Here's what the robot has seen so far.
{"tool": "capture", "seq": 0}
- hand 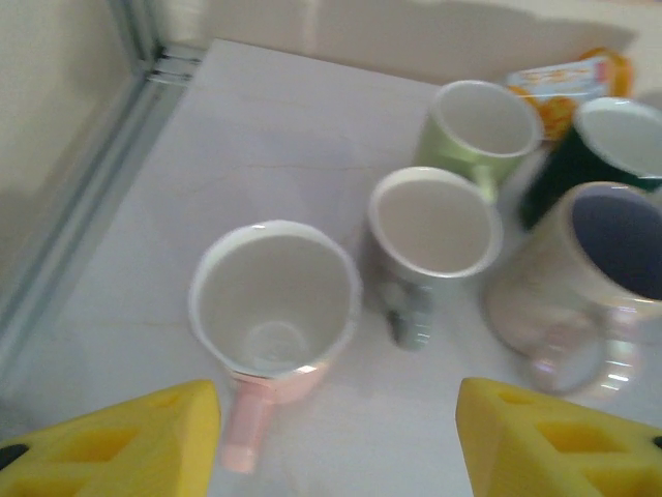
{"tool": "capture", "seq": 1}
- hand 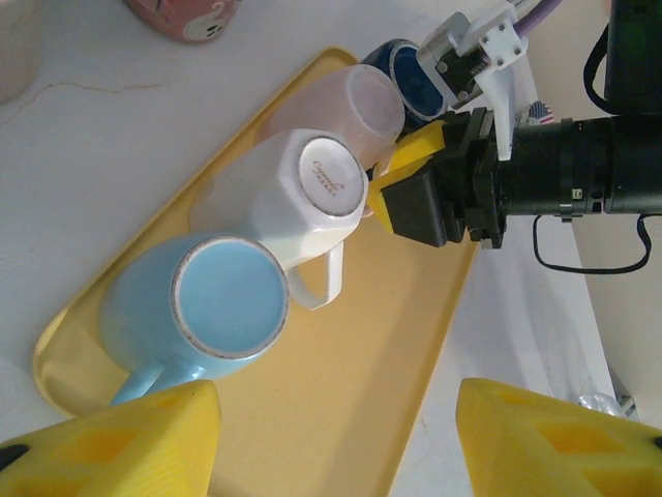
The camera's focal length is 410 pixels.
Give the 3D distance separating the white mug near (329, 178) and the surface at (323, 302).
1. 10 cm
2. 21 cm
1. 10 cm

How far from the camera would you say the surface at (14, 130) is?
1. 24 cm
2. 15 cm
1. 24 cm

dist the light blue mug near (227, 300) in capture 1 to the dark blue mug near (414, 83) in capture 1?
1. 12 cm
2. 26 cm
2. 26 cm

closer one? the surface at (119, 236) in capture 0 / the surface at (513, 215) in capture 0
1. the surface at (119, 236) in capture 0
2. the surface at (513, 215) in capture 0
1. the surface at (119, 236) in capture 0

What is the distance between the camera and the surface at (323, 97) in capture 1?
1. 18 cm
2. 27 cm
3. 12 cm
2. 27 cm

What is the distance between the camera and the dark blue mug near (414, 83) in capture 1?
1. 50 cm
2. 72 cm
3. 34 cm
3. 34 cm

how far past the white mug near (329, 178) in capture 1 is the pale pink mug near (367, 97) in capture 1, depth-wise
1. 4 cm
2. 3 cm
1. 4 cm

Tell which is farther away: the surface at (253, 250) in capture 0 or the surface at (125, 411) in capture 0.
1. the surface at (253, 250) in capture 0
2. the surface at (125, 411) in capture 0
1. the surface at (253, 250) in capture 0

